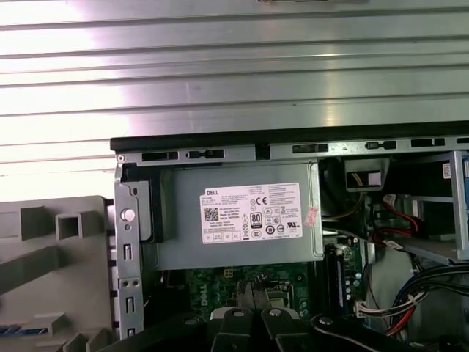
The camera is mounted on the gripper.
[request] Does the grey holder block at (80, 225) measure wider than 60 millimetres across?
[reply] No.
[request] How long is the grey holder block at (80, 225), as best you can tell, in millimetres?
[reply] It's about 53 millimetres long.
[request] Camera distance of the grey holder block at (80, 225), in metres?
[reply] 0.33 metres or so.
